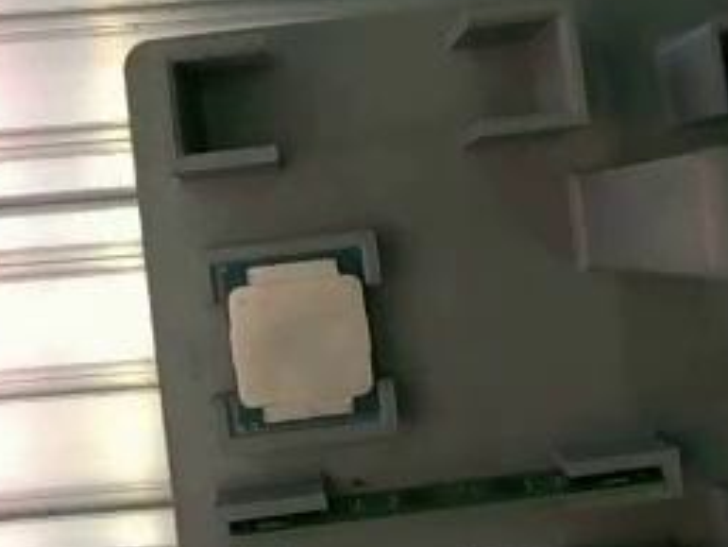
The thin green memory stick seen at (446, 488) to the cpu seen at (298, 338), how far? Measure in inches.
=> ~2.8 inches
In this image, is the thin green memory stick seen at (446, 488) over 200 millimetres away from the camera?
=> yes
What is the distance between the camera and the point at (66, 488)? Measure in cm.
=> ~37.3 centimetres
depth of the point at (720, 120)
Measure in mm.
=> ~374 millimetres
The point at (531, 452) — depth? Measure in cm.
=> ~37.7 centimetres
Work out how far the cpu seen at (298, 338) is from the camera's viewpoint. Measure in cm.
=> ~35.5 centimetres
